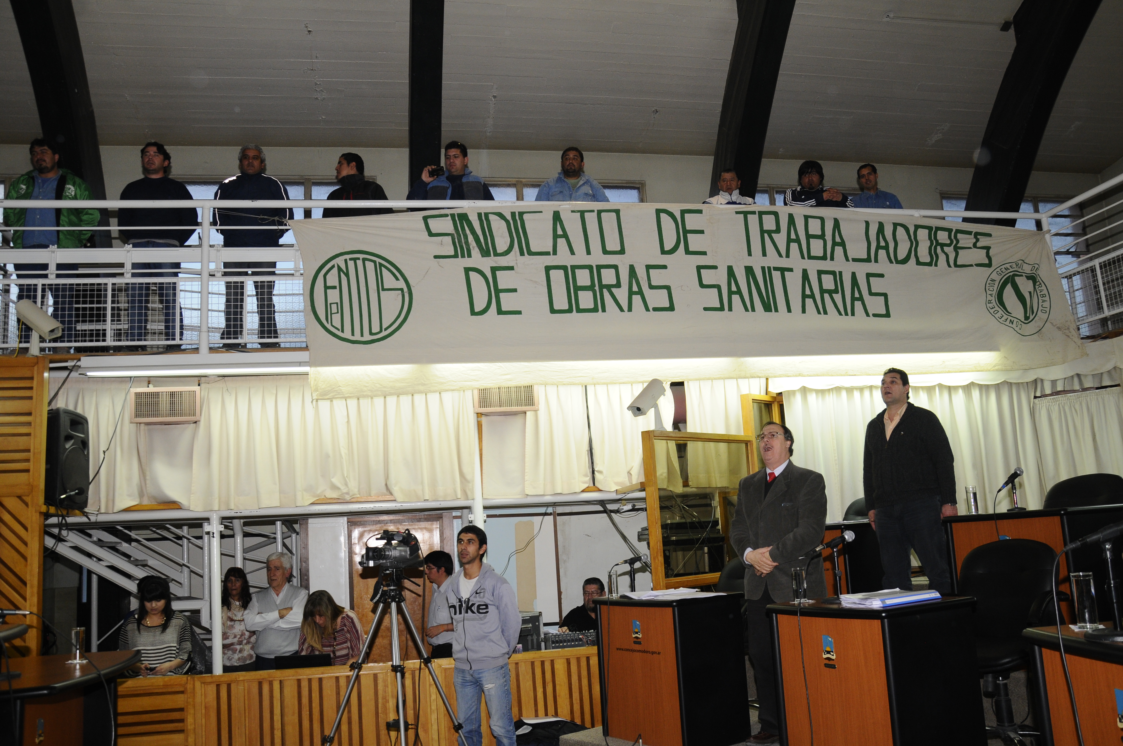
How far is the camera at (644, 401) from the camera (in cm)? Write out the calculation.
Edges: (655, 378), (655, 430)
Physical span parallel to the image plane ≈ 34.5 cm
Apparent span = 430 − 378 = 52 px
Focal length ≈ 840 px
Distance from the camera = focal length × physical span / apparent span = 840 × 34.5 / 52 = 557.3 cm
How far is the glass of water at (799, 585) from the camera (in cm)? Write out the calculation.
Edges: (797, 567), (801, 603)
Physical span parallel to the image plane ≈ 15.8 cm
Apparent span = √((801 − 797)² + (603 − 567)²) = 36 px
Distance from the camera = focal length × physical span / apparent span = 840 × 15.8 / 36 = 368.7 cm
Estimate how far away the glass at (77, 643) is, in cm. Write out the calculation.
Edges: (81, 627), (77, 664)
Physical span parallel to the image plane ≈ 17.0 cm
Apparent span = √((81 − 77)² + (664 − 627)²) = 37 px
Distance from the camera = focal length × physical span / apparent span = 840 × 17.0 / 37 = 385.9 cm
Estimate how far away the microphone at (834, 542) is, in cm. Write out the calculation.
Edges: (808, 552), (854, 533)
Physical span parallel to the image plane ≈ 20.8 cm
Apparent span = √((854 − 808)² + (552 − 533)²) = 50 px
Distance from the camera = focal length × physical span / apparent span = 840 × 20.8 / 50 = 349.4 cm
